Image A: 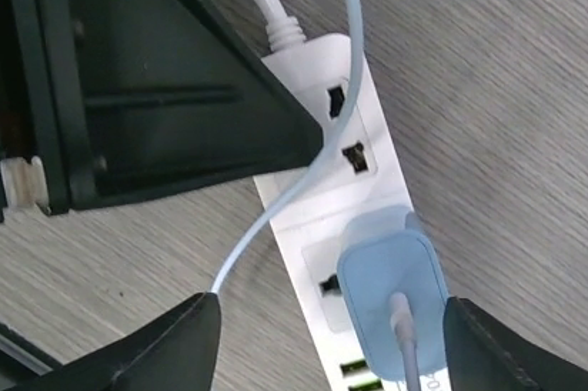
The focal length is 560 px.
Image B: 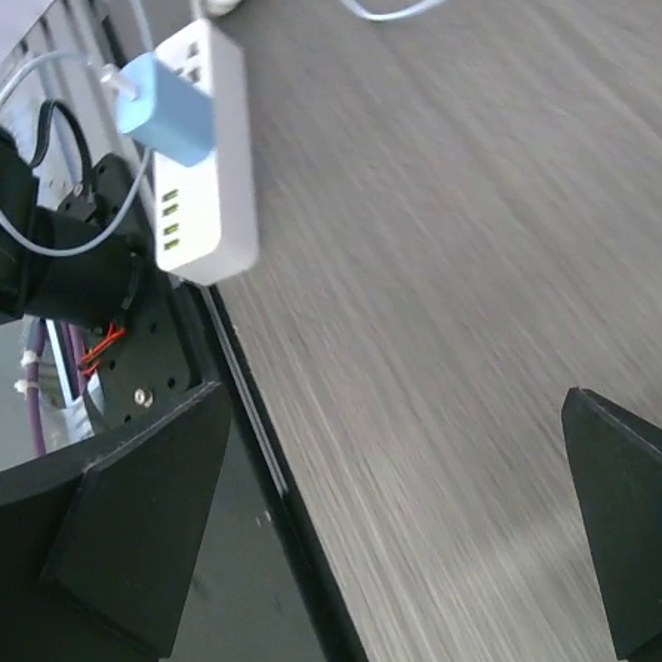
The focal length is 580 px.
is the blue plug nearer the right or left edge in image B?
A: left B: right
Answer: A
